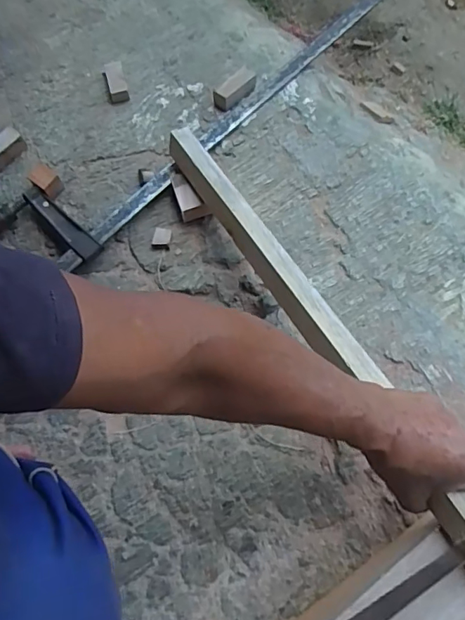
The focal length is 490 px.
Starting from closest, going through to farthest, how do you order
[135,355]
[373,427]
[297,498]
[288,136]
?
[135,355] < [373,427] < [297,498] < [288,136]

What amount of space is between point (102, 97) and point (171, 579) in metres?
0.72

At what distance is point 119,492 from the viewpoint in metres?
0.60

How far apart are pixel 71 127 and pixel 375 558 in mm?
743

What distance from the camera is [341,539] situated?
1.916 feet

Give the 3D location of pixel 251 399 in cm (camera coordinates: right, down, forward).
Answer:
(1.2, 6.3, 35.9)

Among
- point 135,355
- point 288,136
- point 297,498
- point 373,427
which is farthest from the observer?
point 288,136

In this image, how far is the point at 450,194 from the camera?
2.441 ft

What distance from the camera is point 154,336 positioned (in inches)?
11.44

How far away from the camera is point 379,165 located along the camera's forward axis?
2.478 feet

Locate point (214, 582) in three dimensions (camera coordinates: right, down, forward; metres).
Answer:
(-0.022, 0.299, 0.569)

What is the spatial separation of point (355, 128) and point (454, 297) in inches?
12.36

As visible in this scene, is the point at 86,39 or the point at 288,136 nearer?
the point at 288,136

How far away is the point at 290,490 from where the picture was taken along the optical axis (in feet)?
1.98

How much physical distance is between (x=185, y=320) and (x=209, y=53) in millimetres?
705

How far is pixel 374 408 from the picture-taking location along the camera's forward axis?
43.8 centimetres

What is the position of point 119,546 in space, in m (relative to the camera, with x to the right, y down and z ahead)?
(-0.131, 0.271, 0.579)

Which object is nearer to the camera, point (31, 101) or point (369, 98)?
point (31, 101)

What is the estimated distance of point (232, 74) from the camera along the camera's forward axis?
2.651 feet

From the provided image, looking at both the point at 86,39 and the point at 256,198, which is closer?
the point at 256,198

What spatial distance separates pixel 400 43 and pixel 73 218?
756mm

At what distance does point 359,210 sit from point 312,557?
453 millimetres

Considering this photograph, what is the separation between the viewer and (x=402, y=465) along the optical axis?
1.480 ft
